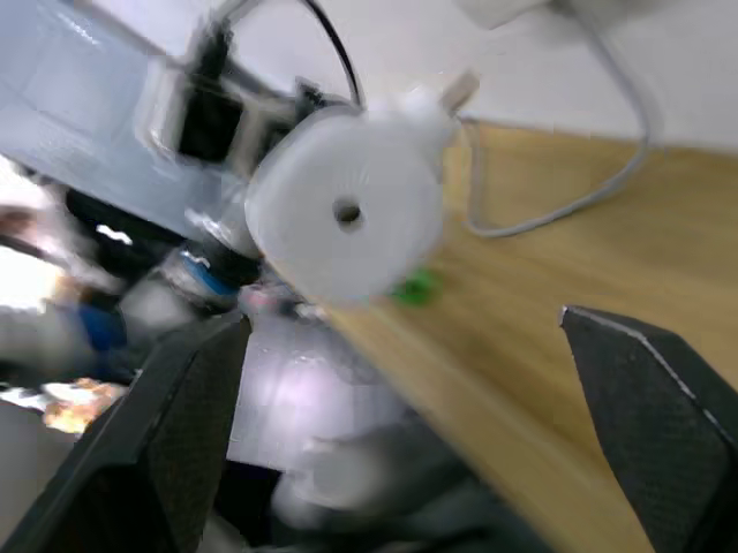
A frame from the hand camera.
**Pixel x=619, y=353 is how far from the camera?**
I'd say 8 centimetres.

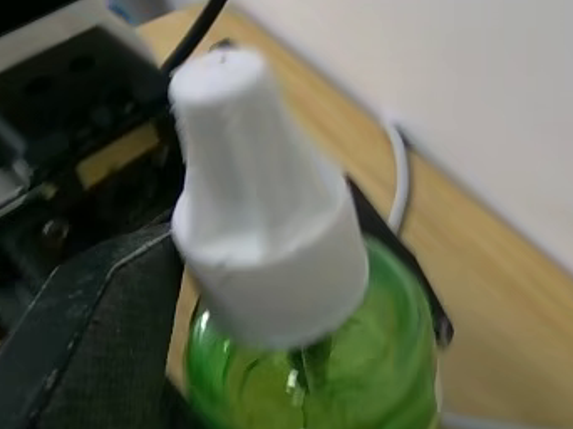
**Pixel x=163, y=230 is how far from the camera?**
I'd say 10 centimetres.

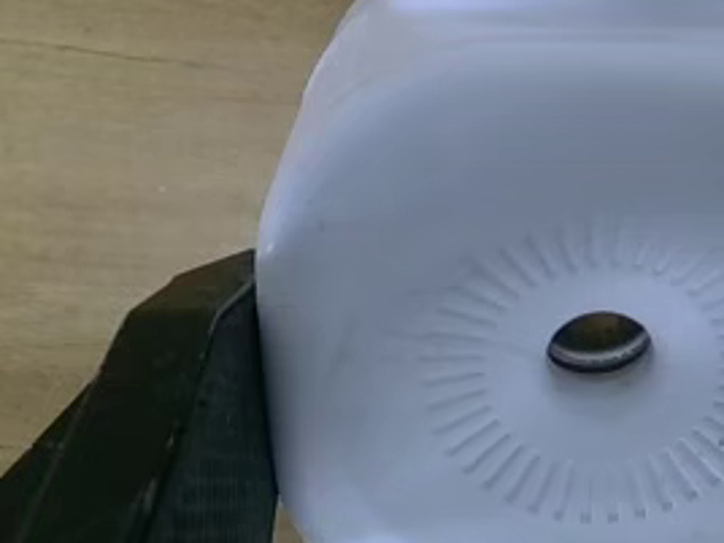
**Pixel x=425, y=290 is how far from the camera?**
I'd say 8 centimetres.

